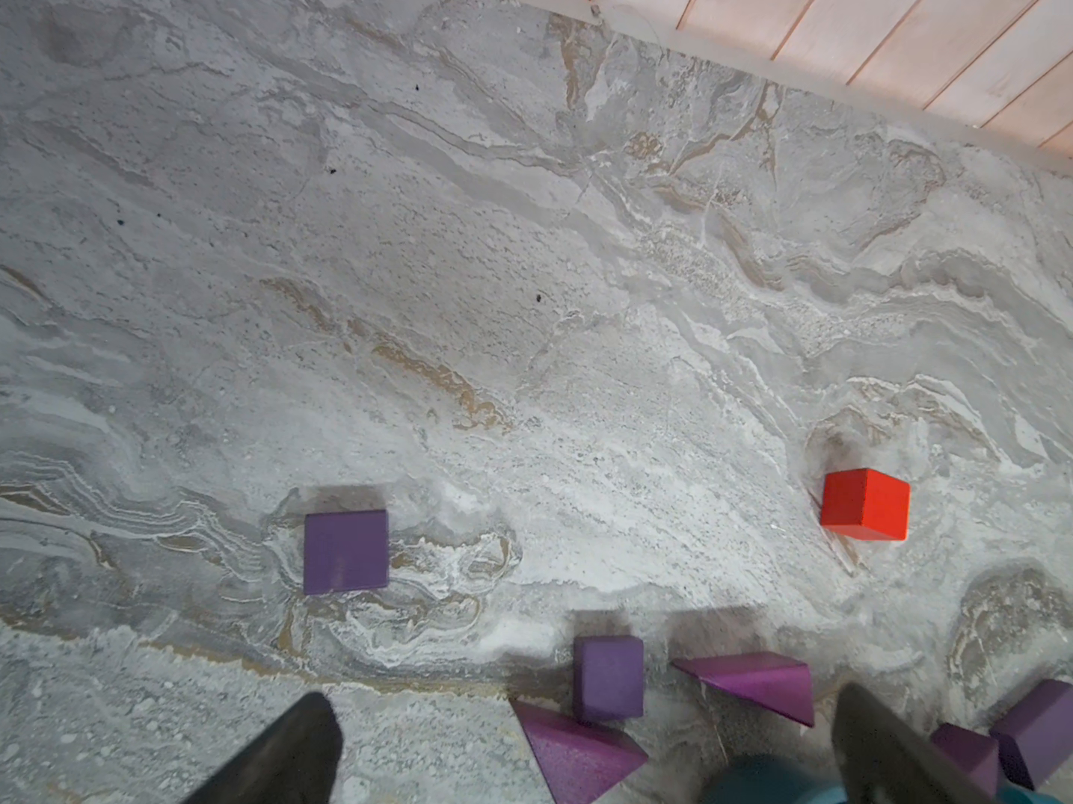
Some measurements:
breadth of the purple cube: 3.1 cm
the purple cube distance to camera: 21.8 cm
